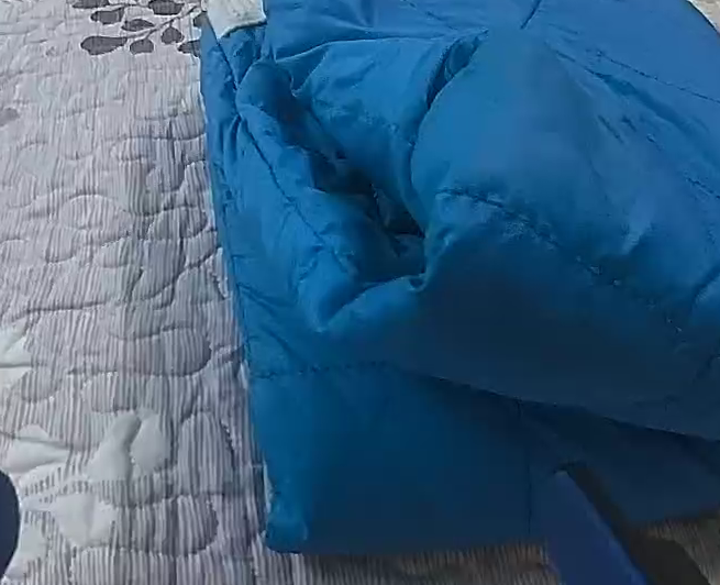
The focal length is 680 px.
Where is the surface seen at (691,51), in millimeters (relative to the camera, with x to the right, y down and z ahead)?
(126, -88, 218)

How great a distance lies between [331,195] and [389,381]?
0.042m

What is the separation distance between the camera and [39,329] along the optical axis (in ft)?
0.654

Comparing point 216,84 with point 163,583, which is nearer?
point 163,583

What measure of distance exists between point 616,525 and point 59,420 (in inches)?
6.07

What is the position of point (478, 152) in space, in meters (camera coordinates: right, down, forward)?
(0.018, -0.020, 0.096)

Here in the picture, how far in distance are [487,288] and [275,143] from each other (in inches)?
3.32

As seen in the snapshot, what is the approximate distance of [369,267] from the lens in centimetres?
13.0

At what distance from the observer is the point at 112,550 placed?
0.158 m

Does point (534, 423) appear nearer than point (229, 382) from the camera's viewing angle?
Yes

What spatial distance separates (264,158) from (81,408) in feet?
0.301

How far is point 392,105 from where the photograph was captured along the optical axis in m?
0.135

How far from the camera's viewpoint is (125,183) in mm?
250

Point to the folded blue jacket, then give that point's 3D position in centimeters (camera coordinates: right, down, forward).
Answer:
[553, 230], at (2.8, -0.9, 9.5)

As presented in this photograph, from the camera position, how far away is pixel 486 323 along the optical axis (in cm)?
10.1

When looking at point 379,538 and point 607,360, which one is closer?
point 607,360

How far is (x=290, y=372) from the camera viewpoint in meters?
0.149

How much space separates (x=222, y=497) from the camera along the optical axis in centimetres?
17.4
